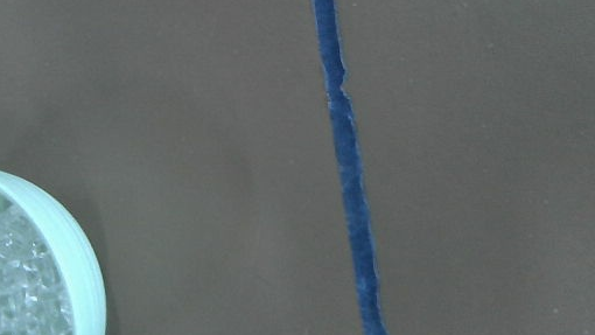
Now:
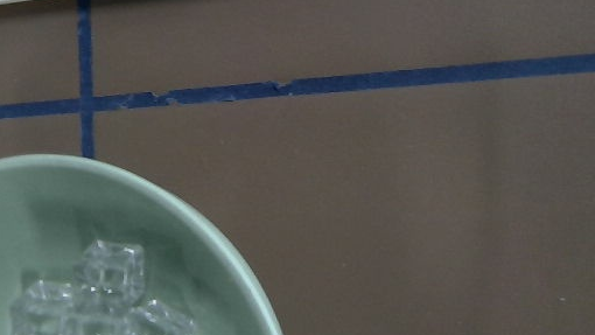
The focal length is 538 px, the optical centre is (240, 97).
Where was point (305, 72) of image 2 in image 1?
out of view
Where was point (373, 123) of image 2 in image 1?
out of view
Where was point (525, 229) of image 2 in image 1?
out of view
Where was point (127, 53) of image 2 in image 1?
out of view
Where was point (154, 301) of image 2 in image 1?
out of view
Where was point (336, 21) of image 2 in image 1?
out of view
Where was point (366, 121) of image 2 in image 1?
out of view
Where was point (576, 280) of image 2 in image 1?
out of view
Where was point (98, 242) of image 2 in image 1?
out of view
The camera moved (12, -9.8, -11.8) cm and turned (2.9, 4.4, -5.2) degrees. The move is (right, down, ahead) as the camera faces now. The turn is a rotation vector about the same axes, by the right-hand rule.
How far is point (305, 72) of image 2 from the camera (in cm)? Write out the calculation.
In image 1: out of view, so can't triangulate
Estimated depth ~ 32.8 cm
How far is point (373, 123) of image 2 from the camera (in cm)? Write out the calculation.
In image 1: out of view, so can't triangulate
Estimated depth ~ 31.6 cm
